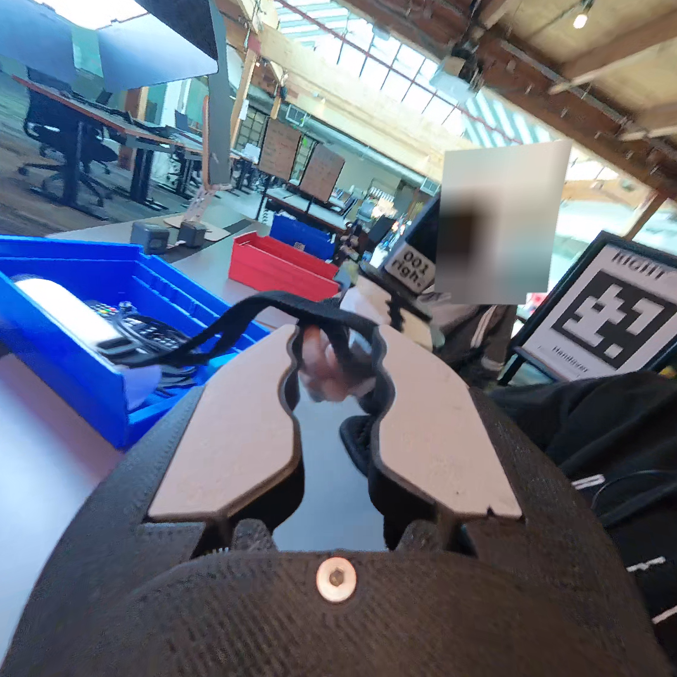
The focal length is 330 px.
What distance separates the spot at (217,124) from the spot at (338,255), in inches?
23.2 inches

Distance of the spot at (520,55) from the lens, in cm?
384.2 centimeters

